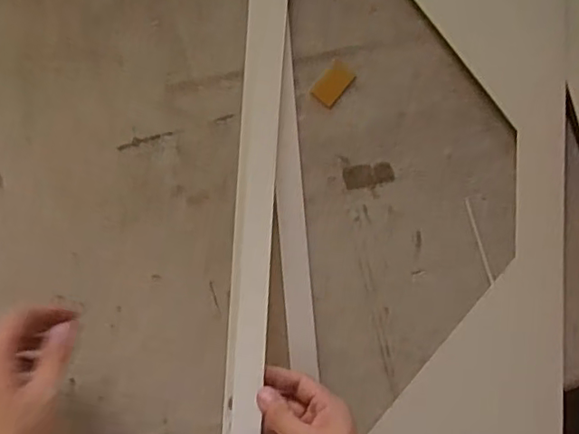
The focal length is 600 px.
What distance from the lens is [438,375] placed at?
0.609 meters

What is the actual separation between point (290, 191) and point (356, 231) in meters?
0.075

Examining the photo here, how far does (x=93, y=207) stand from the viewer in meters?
0.544

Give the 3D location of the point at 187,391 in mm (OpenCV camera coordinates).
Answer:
(-91, 157, 539)

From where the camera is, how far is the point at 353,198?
22.80 inches

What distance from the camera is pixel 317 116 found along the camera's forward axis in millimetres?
580

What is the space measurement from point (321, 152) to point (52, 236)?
259 millimetres

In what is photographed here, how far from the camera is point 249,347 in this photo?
51.3cm

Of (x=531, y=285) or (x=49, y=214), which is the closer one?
(x=49, y=214)

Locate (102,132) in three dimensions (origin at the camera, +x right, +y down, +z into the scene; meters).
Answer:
(-0.172, -0.078, 0.550)

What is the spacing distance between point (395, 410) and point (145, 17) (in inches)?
18.20

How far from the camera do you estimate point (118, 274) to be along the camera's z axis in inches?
21.31

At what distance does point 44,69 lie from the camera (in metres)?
0.549

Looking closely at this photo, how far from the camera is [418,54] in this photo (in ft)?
1.968

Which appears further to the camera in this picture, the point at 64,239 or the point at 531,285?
the point at 531,285

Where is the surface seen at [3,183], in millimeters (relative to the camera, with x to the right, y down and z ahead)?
(-255, -29, 532)

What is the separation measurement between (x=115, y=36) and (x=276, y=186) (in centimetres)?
20.9

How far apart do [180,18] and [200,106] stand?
9.0 cm

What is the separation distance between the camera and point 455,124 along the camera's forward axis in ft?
1.964

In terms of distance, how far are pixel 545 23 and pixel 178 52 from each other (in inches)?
14.71
